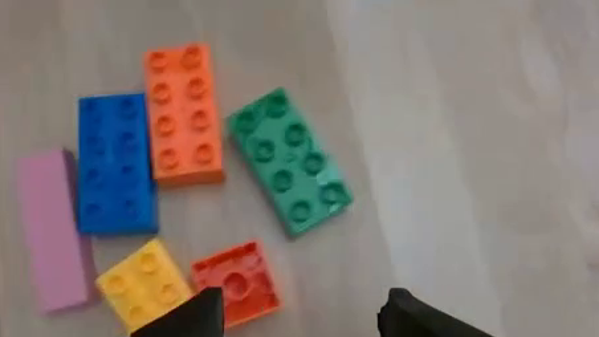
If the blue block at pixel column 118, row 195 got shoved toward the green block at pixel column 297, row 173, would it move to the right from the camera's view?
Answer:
yes
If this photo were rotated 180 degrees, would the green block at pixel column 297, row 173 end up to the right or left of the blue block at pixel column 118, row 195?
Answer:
left
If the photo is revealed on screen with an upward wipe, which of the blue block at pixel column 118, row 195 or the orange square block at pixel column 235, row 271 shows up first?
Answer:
the orange square block
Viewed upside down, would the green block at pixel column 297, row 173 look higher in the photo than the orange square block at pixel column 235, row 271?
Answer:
no
